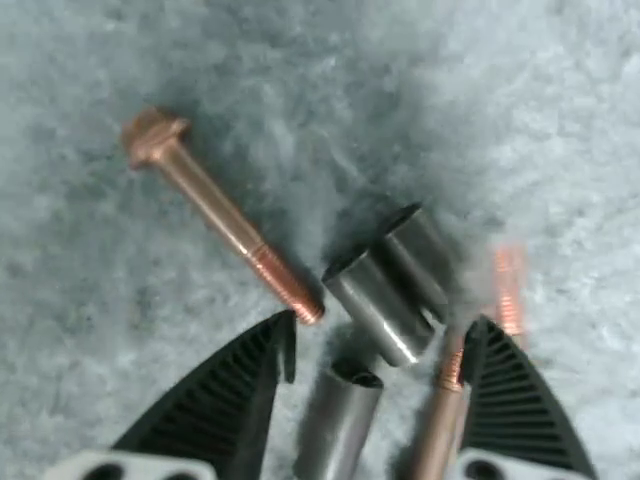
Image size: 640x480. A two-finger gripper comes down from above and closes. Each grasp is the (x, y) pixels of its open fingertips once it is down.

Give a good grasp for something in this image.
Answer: [[267, 335], [502, 233]]

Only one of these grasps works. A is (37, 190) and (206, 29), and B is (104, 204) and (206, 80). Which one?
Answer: B

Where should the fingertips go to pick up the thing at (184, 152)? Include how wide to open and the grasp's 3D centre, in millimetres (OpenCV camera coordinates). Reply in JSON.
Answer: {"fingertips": [[107, 229], [230, 77]], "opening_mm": 54, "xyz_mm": [-45, -24, 125]}

